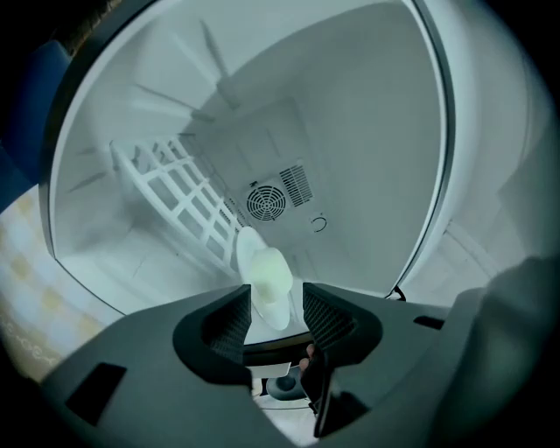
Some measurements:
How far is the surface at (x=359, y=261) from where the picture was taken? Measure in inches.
The surface at (x=359, y=261) sits about 10.0 in away.
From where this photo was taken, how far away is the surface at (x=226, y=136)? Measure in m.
It's roughly 0.184 m from the lens.
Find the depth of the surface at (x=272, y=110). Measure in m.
Close to 0.176 m.
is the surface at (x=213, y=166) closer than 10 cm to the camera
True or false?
false
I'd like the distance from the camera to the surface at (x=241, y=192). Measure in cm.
Roughly 24.2 cm from the viewpoint.
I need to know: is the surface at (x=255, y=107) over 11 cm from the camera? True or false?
true
